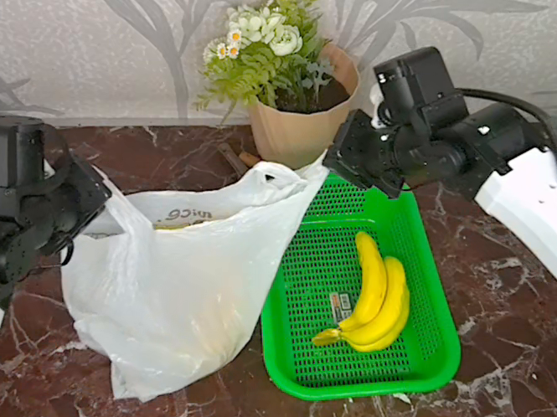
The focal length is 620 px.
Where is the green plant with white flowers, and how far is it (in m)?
(272, 50), 0.926 m
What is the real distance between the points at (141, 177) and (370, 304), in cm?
49.4
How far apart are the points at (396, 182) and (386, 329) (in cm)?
25.7
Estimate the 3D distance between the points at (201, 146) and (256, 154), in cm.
11.5
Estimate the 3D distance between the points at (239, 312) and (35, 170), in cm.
40.4
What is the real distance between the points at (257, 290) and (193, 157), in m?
0.410
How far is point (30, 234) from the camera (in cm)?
51.1
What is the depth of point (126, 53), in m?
1.146
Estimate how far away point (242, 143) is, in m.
1.197
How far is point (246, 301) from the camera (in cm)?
84.8
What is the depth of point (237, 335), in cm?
85.5
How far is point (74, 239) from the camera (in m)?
0.641
